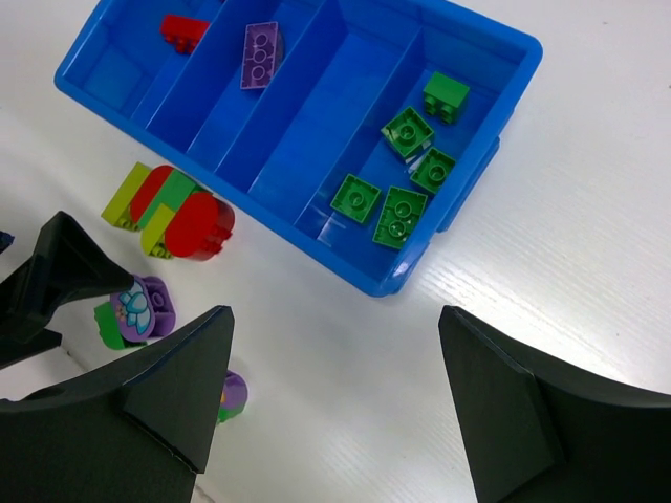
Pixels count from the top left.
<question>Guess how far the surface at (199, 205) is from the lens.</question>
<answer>It's roughly 364 mm from the lens.</answer>
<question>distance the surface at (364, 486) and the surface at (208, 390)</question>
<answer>I get 264 mm.</answer>
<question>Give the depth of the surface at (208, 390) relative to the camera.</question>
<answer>About 120 mm.</answer>
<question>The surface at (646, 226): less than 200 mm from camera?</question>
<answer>No</answer>
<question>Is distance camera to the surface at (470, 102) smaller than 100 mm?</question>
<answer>No</answer>
